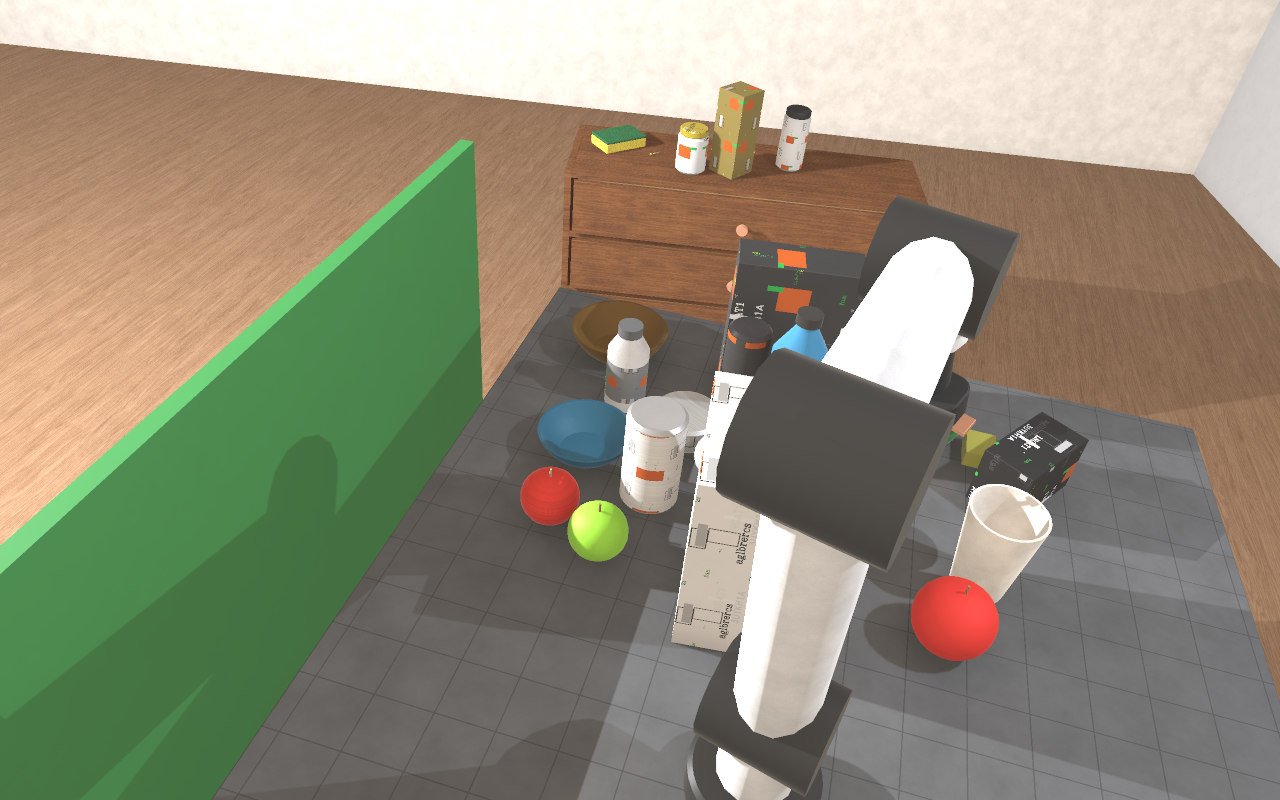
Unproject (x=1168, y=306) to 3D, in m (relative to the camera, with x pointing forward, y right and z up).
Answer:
(3.321, 1.930, 0.341)

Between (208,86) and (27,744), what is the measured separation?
4.130m

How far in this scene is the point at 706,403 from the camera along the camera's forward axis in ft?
3.661

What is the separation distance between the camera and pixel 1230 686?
894 millimetres

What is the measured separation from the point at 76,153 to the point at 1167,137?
15.399ft

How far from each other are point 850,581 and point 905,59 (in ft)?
13.371

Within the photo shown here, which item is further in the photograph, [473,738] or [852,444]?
[473,738]

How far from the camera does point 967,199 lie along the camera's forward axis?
12.761 feet

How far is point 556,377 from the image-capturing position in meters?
1.188

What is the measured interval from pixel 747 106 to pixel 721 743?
1588 mm

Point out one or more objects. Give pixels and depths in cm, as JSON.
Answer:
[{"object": "bottle", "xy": [627, 365], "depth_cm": 109.7}, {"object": "cup", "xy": [992, 549], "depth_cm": 89.0}]

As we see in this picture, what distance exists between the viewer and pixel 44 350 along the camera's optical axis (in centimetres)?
259.8

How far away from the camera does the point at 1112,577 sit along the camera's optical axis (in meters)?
0.994

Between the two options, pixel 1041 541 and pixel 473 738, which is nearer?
pixel 473 738

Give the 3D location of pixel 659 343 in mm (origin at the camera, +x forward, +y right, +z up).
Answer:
(1196, 26, 74)

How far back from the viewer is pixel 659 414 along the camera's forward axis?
95.5 cm

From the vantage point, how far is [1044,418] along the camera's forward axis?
108.2 centimetres

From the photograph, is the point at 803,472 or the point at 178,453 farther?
the point at 178,453
